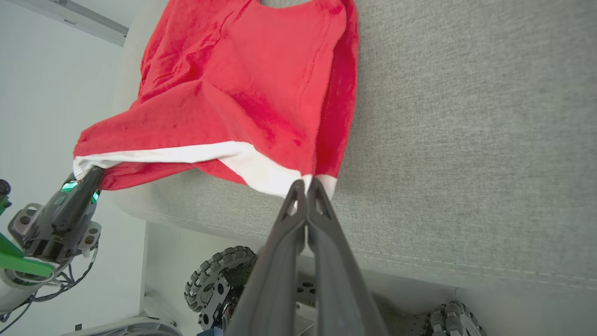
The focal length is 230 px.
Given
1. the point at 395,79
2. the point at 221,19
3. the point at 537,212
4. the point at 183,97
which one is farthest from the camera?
the point at 221,19

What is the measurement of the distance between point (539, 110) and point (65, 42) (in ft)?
4.44

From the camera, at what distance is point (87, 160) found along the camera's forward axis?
0.23 metres

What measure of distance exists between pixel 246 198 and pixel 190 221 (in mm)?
115

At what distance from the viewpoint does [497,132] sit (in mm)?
115

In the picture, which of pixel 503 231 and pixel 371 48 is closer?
pixel 503 231

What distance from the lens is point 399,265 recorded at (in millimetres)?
148

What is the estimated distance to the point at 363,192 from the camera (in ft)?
0.51

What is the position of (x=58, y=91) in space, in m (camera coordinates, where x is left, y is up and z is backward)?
(0.916, 0.287, -0.832)

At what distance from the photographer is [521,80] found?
0.11 metres

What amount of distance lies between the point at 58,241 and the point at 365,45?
1.079 feet

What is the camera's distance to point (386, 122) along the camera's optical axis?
0.479ft

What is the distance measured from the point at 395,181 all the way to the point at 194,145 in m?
0.17

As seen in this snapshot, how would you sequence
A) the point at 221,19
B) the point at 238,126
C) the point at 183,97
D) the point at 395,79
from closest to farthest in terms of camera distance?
the point at 395,79 → the point at 238,126 → the point at 183,97 → the point at 221,19

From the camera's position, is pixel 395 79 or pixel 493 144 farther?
pixel 395 79

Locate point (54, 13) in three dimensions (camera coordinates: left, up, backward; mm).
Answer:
(956, 603, -830)

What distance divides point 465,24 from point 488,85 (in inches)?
1.46

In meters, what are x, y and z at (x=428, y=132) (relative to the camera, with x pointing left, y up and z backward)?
(-0.076, 0.020, -0.133)

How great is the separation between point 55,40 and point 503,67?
1.33 meters

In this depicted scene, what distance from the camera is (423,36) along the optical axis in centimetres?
13.4

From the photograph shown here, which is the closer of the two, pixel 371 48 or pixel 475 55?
pixel 475 55

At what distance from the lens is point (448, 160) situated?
0.13m

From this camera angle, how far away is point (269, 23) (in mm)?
199
